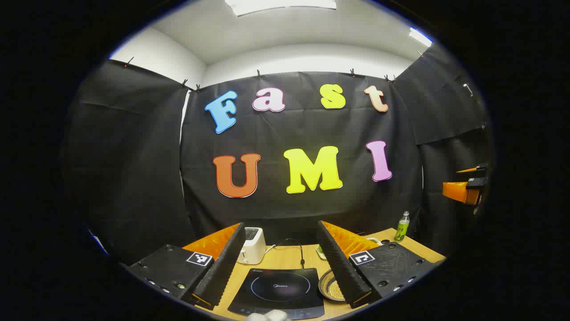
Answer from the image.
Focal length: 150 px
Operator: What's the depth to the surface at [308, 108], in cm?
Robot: Roughly 84.2 centimetres from the viewpoint.
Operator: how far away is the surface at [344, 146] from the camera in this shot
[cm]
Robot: Close to 82.3 centimetres.
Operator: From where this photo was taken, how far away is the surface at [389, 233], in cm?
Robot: That's 57.4 centimetres.
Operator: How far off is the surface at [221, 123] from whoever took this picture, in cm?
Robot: The surface at [221, 123] sits about 83.3 centimetres away.
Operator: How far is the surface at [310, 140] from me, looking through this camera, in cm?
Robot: It's roughly 82.9 centimetres from the lens.
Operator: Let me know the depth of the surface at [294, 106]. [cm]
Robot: Maybe 84.4 centimetres.
